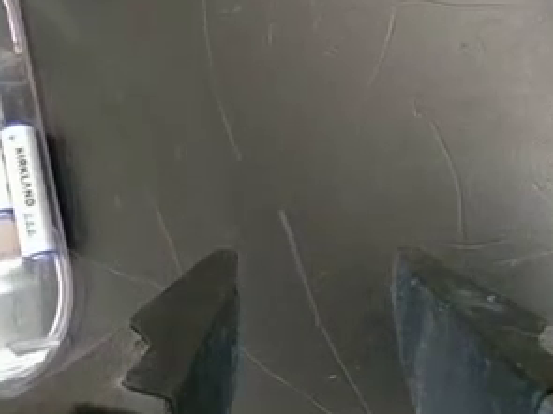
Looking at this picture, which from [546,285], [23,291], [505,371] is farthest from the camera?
[23,291]

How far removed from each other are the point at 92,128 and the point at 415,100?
0.104m

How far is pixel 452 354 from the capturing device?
0.269 ft

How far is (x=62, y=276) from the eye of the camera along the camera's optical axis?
195 mm

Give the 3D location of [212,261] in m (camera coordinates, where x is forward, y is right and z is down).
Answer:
(0.100, -0.011, 0.009)

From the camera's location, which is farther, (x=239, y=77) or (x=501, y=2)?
(x=239, y=77)

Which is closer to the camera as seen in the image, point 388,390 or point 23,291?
point 388,390

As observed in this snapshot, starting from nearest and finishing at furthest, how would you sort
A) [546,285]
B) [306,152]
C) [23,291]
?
[546,285] < [306,152] < [23,291]

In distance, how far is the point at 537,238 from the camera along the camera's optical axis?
0.153 m

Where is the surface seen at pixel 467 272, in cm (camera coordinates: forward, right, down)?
(15.7, 4.8, 1.6)

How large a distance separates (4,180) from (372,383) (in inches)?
5.03

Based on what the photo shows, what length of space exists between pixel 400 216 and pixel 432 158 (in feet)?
0.058

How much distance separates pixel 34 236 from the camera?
18.4 centimetres

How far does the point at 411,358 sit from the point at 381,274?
2.62 inches

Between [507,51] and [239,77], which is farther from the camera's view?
[239,77]

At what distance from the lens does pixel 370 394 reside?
0.161 meters

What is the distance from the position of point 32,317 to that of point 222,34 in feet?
0.361

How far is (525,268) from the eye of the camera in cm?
15.3

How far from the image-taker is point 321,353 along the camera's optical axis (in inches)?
6.56

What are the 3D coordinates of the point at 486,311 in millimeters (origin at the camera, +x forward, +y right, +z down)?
(80, 27, 13)

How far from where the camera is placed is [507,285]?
154mm

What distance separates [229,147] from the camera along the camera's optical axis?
182 millimetres
